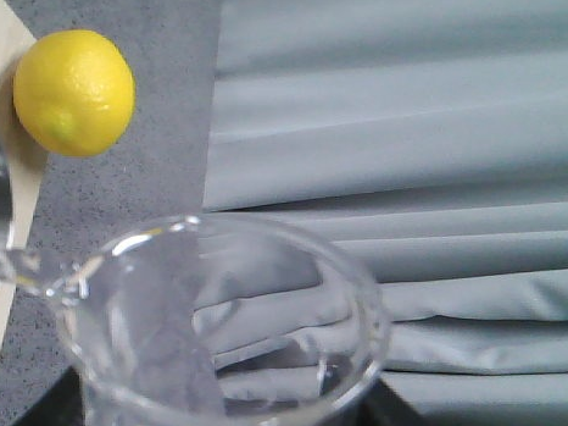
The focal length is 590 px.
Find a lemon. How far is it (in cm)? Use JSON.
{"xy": [73, 83], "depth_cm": 30.4}
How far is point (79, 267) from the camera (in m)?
0.099
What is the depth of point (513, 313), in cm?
54.7
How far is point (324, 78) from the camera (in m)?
0.747
